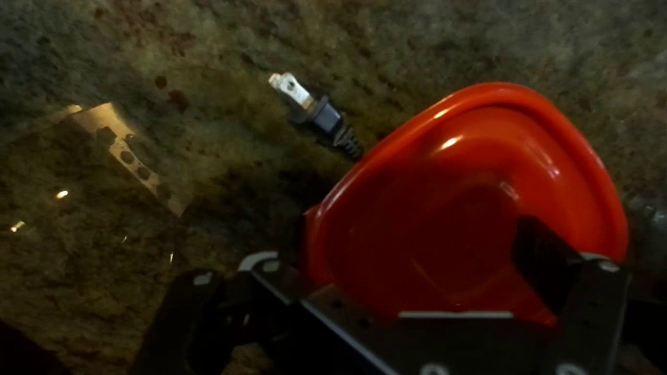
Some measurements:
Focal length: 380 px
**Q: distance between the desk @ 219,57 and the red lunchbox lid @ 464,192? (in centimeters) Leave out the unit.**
14

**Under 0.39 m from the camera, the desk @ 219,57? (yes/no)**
Yes.

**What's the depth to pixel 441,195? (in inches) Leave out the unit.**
8

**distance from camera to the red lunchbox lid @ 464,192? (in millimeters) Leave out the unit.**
200

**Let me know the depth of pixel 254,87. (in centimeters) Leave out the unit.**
18

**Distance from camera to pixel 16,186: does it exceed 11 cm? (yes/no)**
Yes.

